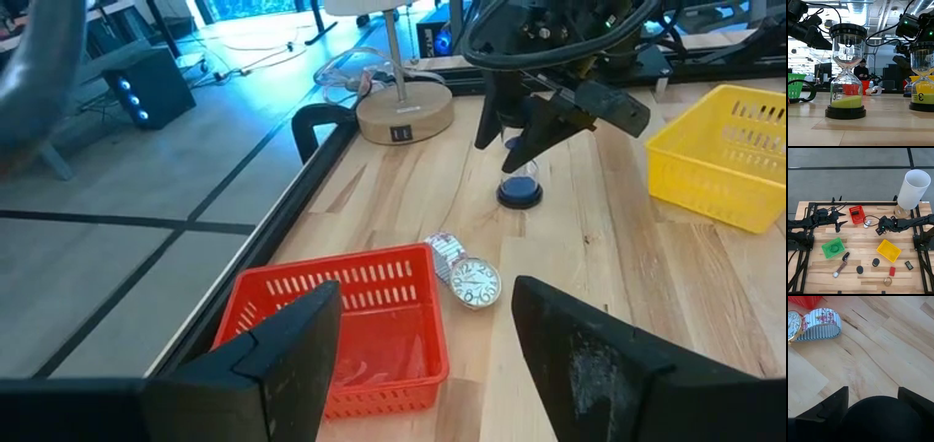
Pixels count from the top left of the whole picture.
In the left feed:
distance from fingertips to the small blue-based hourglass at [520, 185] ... 32.4 cm
